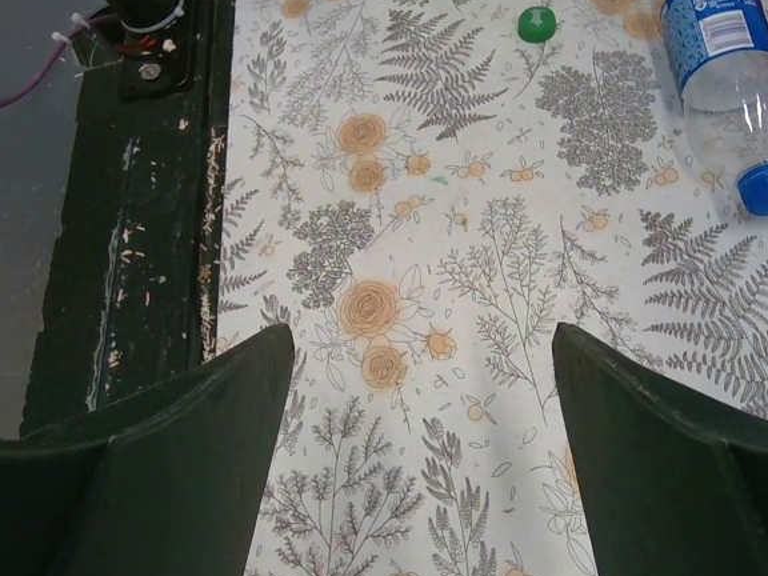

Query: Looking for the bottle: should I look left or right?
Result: right
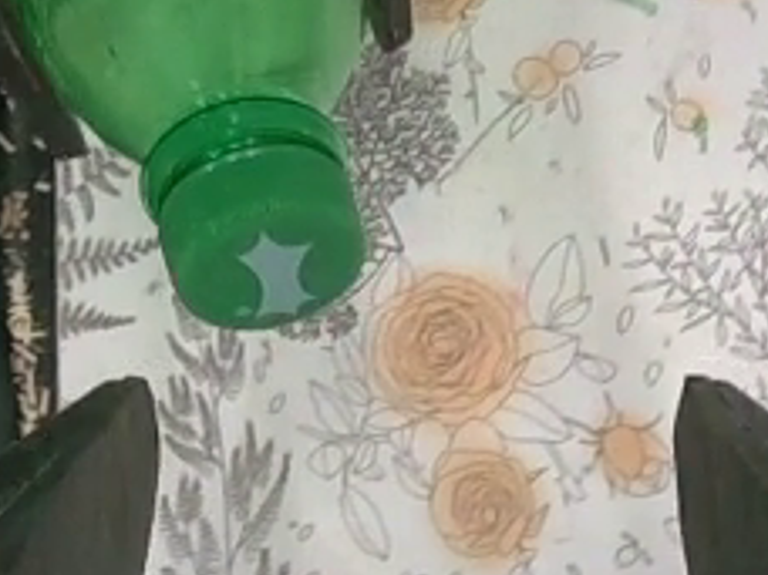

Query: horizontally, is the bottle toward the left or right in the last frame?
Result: left
